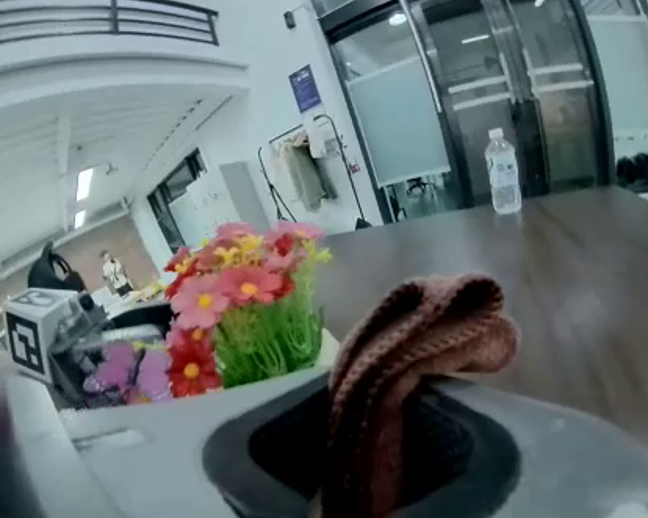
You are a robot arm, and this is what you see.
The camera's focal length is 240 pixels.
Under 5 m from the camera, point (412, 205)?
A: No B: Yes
B
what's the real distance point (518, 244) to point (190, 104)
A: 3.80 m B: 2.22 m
A
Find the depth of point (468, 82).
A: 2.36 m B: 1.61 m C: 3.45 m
B
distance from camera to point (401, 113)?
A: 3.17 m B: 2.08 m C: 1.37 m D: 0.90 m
B
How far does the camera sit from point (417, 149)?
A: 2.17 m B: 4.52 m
A
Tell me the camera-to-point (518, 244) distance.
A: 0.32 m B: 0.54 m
A
